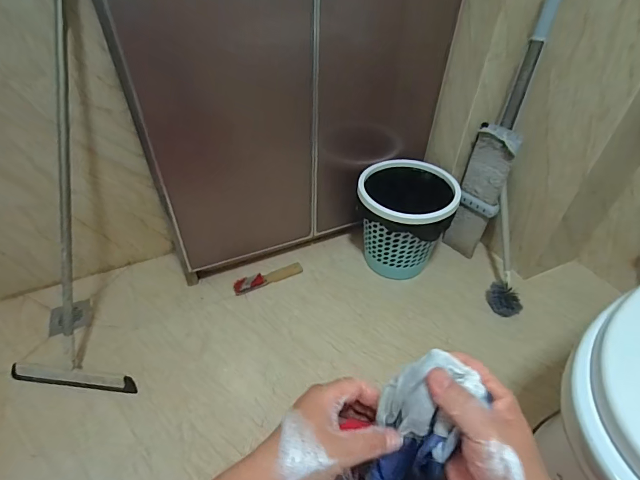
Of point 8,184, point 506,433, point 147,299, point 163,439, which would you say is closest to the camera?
point 506,433

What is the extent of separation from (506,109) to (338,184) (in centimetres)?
48.7

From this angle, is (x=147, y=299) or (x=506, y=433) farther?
(x=147, y=299)

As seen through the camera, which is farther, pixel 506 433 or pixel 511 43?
pixel 511 43

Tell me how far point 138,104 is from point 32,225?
49.0 centimetres

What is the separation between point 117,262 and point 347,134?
1.200 metres

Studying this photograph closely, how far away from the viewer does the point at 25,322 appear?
100.2 centimetres

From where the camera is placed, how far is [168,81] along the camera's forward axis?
0.788m

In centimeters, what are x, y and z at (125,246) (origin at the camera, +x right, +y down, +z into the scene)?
(-58.5, 1.8, 111.8)

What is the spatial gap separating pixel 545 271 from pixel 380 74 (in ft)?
3.589

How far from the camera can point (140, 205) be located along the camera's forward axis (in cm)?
104.8

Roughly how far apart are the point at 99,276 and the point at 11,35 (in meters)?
0.636

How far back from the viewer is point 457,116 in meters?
1.028

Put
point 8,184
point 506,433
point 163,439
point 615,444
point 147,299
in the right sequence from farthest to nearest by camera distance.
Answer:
point 147,299, point 8,184, point 163,439, point 615,444, point 506,433

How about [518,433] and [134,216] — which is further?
[134,216]

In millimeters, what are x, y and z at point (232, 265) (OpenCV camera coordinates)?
(-264, 76, 1117)

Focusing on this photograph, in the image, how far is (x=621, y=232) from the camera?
1.029 m

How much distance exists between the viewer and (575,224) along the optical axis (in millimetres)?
998

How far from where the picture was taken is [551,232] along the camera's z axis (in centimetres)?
98.5

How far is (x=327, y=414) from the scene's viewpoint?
0.318 m

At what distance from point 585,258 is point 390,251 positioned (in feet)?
1.978

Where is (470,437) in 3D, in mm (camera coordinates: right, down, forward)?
(110, 144, 272)

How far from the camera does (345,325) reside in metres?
0.998
